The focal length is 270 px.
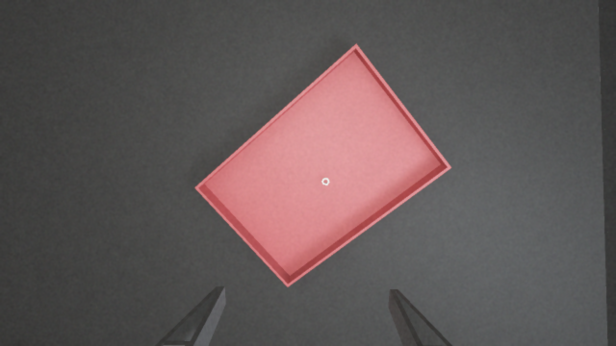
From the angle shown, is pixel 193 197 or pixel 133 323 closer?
pixel 193 197

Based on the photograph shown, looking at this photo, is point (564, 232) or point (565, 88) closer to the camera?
point (565, 88)

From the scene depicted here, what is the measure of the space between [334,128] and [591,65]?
1.100 feet

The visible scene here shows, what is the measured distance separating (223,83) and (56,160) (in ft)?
0.960

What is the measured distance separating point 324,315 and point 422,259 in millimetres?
182

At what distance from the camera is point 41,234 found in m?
0.449

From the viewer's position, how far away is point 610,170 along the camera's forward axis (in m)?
1.015

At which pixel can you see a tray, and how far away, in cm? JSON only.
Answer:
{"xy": [315, 147], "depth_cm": 38.8}

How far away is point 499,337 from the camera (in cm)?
43.9

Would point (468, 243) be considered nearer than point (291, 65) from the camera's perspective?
No

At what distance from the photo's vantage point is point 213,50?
1.219 ft

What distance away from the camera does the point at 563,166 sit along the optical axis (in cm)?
37.7

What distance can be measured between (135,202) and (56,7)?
0.943 feet

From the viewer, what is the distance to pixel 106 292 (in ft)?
1.528

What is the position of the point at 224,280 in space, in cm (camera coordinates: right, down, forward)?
(-13.7, 17.6, 44.7)

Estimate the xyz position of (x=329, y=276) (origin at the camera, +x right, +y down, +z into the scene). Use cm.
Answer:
(3.4, 16.5, 43.4)

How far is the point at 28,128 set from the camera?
0.411 meters

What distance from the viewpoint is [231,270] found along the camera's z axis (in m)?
0.442
